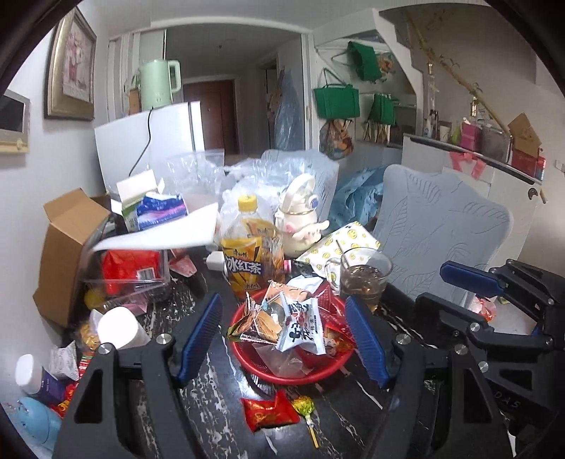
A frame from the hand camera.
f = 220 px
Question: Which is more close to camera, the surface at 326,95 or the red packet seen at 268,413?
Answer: The red packet seen at 268,413, I think.

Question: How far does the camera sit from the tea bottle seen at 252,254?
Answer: It's about 33.1 centimeters away.

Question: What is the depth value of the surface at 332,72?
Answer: About 157.8 centimeters from the camera.

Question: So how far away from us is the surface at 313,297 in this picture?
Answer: Roughly 28.8 centimeters from the viewpoint.

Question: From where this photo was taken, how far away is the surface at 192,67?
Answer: The camera is 216.6 centimeters from the surface at 192,67.

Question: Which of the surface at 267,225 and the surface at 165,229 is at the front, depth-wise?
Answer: That would be the surface at 267,225.

